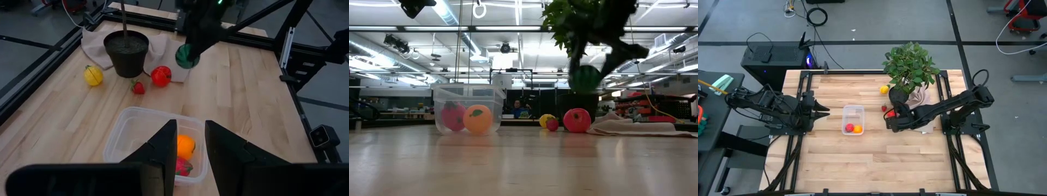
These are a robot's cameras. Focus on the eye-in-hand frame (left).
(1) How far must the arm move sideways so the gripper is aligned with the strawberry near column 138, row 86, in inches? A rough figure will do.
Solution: Just about 4 inches to the left.
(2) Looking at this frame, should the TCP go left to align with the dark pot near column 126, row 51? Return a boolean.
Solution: True
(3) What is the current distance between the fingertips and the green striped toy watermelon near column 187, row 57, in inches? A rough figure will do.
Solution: 13 inches.
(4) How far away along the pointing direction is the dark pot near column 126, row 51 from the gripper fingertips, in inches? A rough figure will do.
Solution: Roughly 15 inches ahead of the tips.
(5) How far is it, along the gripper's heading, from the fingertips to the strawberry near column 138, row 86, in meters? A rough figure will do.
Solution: 0.36 meters forward.
